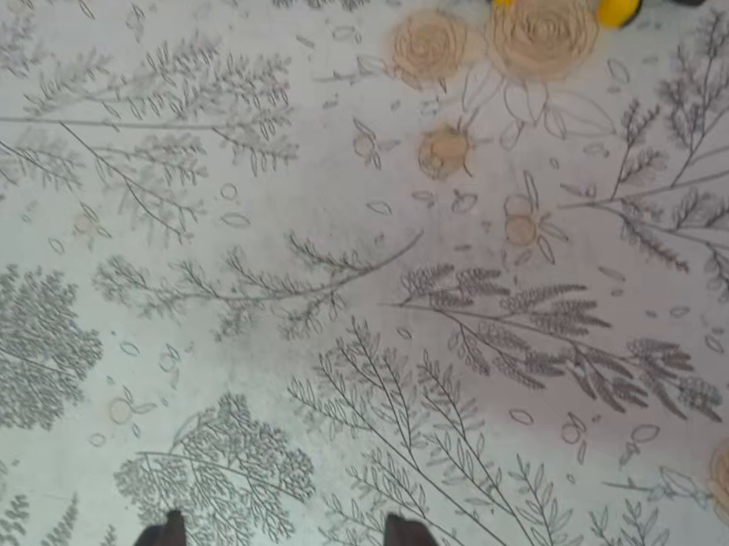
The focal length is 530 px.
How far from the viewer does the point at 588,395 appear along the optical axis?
201 mm

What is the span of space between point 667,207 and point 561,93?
0.05 m

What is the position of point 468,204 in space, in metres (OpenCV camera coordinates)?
(0.036, -0.024, 0.206)

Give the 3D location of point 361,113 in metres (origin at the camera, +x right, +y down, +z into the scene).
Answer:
(-0.003, -0.059, 0.209)

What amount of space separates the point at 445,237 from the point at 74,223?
0.15m

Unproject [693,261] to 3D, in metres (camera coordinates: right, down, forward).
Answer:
(0.110, -0.004, 0.205)

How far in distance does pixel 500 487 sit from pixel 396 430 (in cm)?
3.9

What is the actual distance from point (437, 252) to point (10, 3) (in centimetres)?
21.1

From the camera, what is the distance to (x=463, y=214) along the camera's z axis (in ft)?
0.68

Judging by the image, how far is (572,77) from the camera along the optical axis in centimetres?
21.1

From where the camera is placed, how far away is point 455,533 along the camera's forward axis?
19.6 cm

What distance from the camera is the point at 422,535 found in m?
0.09

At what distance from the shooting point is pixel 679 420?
20.0 centimetres

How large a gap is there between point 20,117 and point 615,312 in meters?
0.24

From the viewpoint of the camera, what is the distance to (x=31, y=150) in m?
0.21

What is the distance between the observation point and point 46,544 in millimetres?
193

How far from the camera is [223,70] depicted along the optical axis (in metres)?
0.21

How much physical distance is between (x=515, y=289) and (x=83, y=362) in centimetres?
16.8
